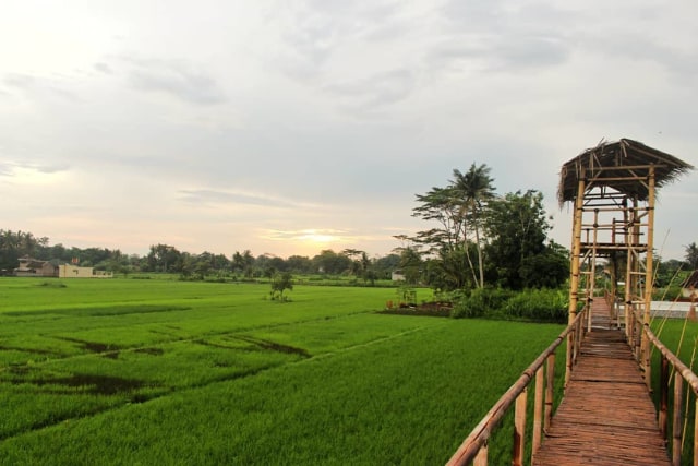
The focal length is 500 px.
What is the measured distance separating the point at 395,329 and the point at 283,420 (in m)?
13.2

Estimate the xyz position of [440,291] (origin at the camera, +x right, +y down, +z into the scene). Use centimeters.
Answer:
(643, 416, 3541)

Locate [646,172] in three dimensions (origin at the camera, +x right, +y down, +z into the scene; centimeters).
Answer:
(647, -131, 1091)

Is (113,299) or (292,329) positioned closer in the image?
(292,329)

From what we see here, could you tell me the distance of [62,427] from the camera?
6.64 m

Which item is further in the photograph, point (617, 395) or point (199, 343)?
point (199, 343)

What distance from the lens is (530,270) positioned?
28.3 meters

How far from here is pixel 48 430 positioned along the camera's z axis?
6500mm

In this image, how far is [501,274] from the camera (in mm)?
29391

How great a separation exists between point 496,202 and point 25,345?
25760mm

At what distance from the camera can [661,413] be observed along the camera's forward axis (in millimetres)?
5508

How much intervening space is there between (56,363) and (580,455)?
1073cm

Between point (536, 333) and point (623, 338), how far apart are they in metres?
7.85

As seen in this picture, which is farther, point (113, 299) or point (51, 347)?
point (113, 299)

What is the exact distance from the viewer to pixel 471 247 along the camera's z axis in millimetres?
33688

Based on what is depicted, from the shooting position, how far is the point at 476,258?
32.4 meters

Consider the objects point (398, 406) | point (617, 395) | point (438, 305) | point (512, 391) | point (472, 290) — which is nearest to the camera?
point (512, 391)

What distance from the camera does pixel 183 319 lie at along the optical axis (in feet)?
69.7

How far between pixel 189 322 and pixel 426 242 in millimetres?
24840

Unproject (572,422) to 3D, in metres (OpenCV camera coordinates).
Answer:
(2.39, 2.03, 5.37)

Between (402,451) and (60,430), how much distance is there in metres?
4.43

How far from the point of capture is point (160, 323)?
1936cm

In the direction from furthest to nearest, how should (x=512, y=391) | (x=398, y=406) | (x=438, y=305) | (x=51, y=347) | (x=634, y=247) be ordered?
(x=438, y=305) → (x=51, y=347) → (x=634, y=247) → (x=398, y=406) → (x=512, y=391)
